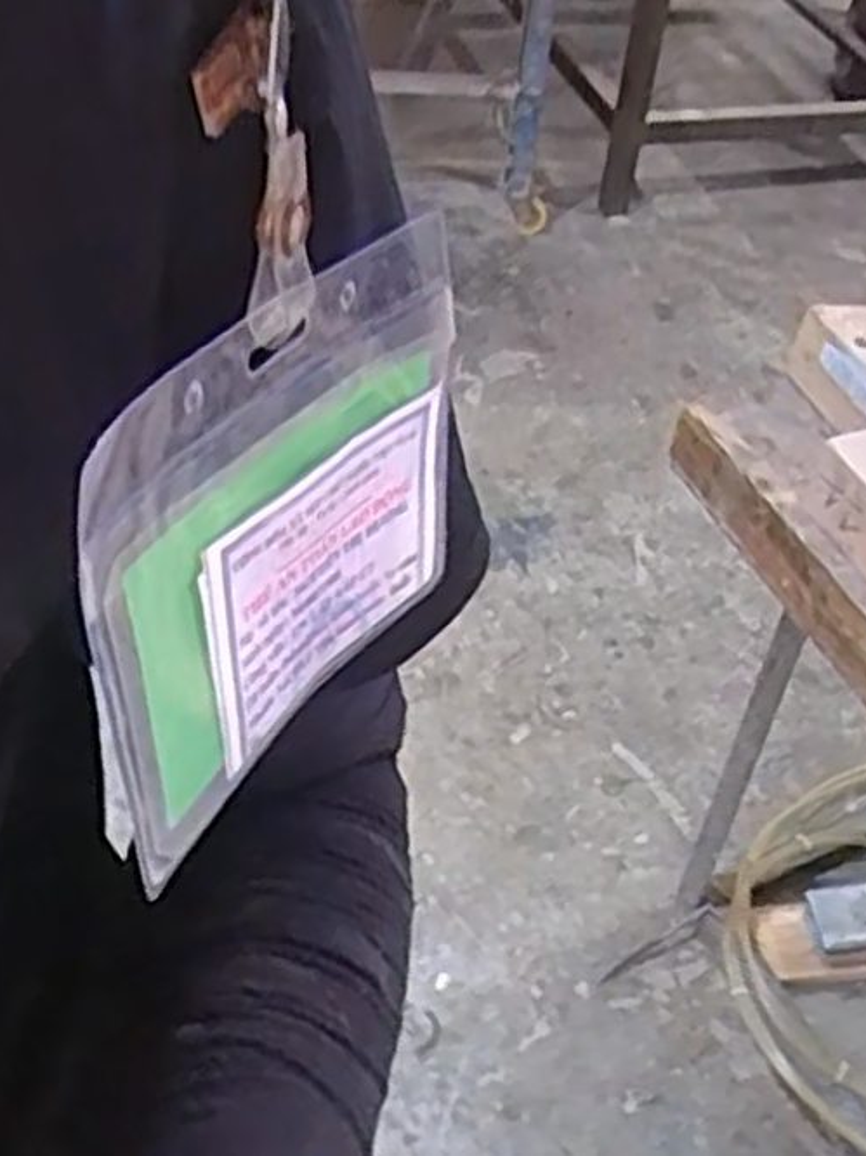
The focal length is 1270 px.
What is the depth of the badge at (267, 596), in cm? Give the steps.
Edge pixels: (440, 215), (150, 898)
Physical size ≈ 12.7 cm
Size in pixels = √((440 - 150)² + (898 - 215)²) = 742 px
Distance from the camera = focal length × physical size / size in pixels = 1270 × 12.7 / 742 = 21.7 cm
